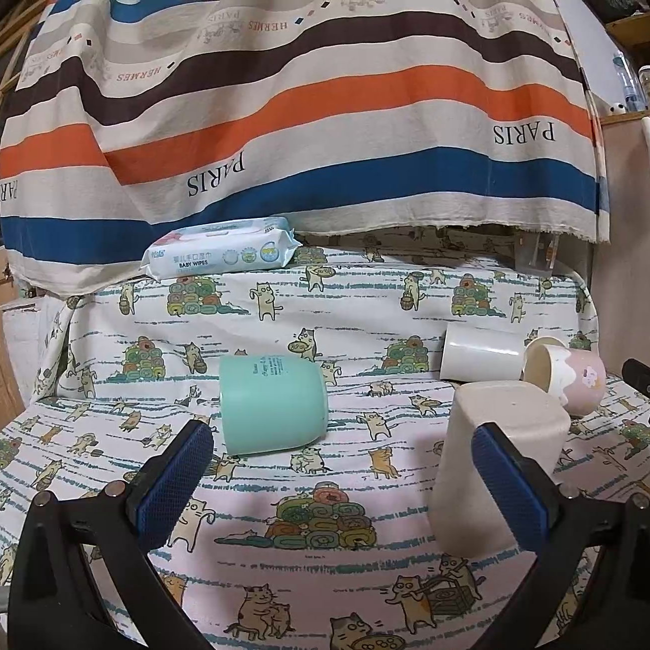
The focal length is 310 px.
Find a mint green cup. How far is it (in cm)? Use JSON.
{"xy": [273, 400], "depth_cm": 23.6}
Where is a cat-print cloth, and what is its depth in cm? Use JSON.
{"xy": [312, 547], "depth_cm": 16.9}
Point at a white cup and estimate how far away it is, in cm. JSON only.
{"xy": [476, 353], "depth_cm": 37.1}
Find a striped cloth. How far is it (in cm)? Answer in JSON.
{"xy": [154, 118], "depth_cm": 29.9}
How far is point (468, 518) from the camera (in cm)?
14.3
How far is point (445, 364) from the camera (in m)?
0.385
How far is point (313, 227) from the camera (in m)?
0.458
